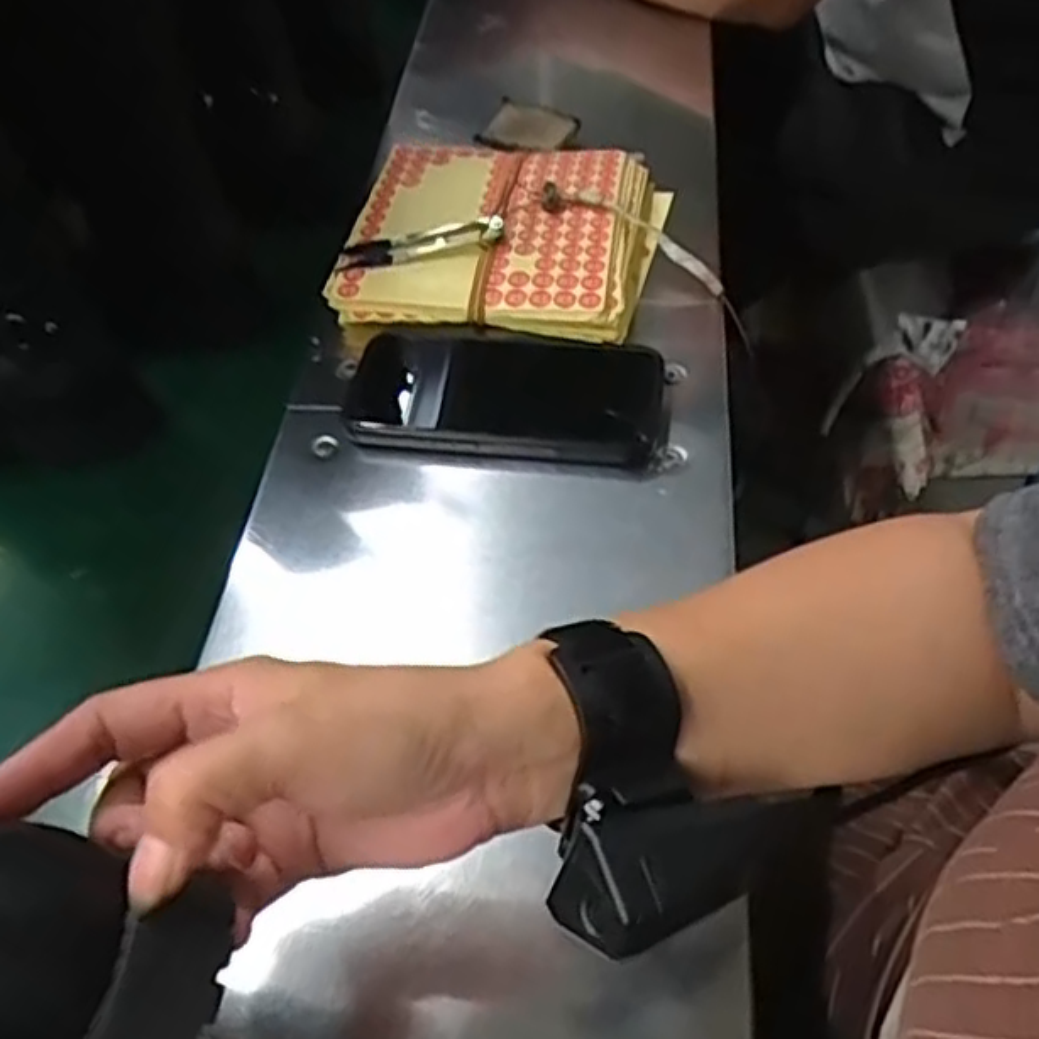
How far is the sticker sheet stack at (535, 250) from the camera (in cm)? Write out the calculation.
Edge pixels: (351, 228), (654, 248)
Real size ≈ 19.0 cm
Size in pixels = √((654 - 351)² + (248 - 228)²) = 304 px
Focal length ≈ 970 px
Depth = focal length × real size / size in pixels = 970 × 19.0 / 304 = 60.6 cm
